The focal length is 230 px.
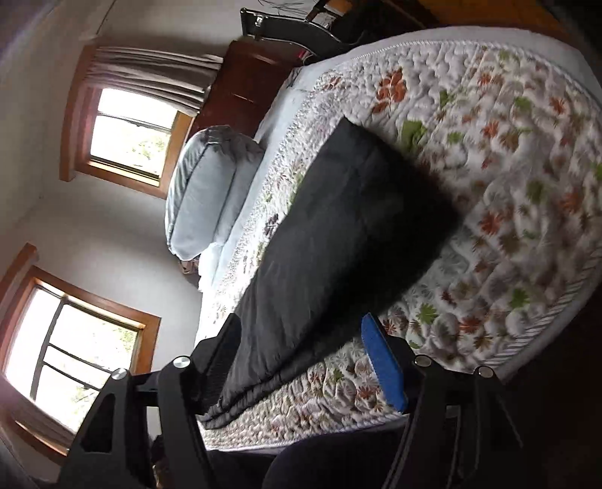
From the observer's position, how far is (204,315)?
4.385 ft

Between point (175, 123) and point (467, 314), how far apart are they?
2.398m

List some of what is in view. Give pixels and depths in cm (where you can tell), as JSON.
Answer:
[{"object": "dark wooden headboard", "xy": [245, 83], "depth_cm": 148.2}, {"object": "pants", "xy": [339, 233]}]

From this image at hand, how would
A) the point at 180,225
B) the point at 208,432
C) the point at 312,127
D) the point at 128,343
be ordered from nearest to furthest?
1. the point at 312,127
2. the point at 208,432
3. the point at 180,225
4. the point at 128,343

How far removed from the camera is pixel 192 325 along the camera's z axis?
2.002 m

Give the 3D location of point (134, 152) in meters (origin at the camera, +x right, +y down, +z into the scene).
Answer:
(-1.811, -1.129, 1.858)

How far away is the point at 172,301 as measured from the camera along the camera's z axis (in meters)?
2.051

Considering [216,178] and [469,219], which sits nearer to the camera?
[469,219]

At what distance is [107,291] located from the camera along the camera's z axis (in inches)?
64.80

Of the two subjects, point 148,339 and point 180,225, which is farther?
point 148,339

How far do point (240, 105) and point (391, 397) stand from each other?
2.099 meters

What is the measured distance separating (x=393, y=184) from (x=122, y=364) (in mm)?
2250

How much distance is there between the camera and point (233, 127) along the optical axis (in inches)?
68.02

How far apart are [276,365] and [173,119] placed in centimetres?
239.9

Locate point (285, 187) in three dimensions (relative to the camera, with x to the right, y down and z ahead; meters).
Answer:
(-0.034, -0.154, 0.503)

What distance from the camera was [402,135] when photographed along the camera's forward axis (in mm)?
181

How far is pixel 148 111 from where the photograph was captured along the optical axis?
5.258 ft

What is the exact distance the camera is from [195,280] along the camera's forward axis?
239.7cm
